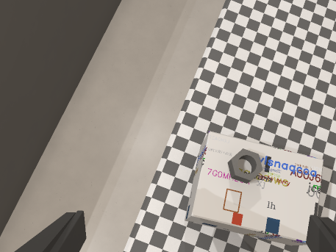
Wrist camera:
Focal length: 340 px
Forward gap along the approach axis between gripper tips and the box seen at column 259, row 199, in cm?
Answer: 7.7 cm
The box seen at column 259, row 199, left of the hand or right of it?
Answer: right
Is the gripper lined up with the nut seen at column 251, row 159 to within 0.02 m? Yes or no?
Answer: no
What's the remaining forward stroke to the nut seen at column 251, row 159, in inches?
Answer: 3.3 in
